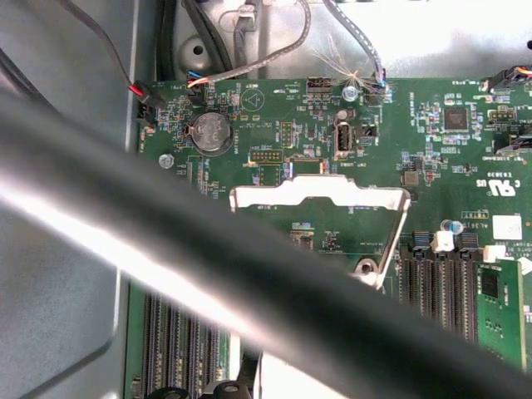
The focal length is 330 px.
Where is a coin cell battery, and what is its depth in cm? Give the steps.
Location: (209, 132)
Endpoints: (199, 115), (224, 152)
Apparent size = √((224 - 199)² + (152 - 115)²) = 45 px
Actual size ≈ 2.3 cm
Depth = focal length · actual size / apparent size = 330 · 2.3 / 45 = 16.9 cm
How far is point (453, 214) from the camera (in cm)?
15.8
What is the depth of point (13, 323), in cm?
10.0
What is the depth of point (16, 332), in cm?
10.1
